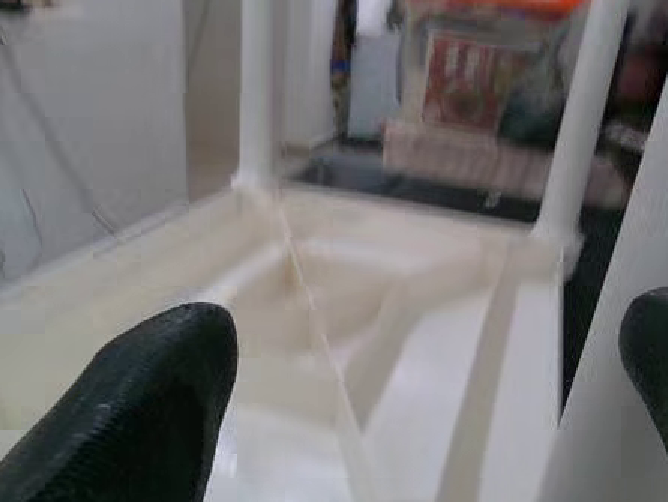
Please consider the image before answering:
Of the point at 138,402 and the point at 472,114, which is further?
the point at 472,114

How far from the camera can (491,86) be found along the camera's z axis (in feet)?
3.893

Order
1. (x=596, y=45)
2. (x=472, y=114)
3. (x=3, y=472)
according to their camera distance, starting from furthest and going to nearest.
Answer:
(x=472, y=114) → (x=596, y=45) → (x=3, y=472)

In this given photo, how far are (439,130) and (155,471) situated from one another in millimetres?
1233

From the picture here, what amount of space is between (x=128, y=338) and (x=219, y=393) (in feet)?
0.055

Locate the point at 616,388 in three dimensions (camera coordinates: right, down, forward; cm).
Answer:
(4.8, 2.3, 9.9)

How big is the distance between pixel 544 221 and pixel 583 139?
88 millimetres

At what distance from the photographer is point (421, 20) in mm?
1217

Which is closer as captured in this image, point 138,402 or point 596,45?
point 138,402

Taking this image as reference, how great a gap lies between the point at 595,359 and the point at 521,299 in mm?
401

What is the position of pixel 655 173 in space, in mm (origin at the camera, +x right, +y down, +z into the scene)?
(53, -13, 95)

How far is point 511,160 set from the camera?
1192mm

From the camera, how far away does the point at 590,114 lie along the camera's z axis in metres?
0.528

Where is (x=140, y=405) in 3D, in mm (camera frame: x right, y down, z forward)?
(-22, 17, 70)

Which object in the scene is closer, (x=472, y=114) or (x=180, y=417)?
(x=180, y=417)

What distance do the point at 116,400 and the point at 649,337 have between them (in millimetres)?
73

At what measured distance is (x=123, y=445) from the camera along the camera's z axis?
2.61 inches

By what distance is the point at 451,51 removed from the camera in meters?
1.199

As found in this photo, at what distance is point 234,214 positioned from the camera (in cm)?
63.3

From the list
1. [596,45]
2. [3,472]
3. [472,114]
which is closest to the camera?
[3,472]

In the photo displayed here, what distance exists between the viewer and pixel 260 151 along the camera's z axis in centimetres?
66.1

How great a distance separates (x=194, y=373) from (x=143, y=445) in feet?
0.052

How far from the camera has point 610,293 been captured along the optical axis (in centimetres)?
10.4
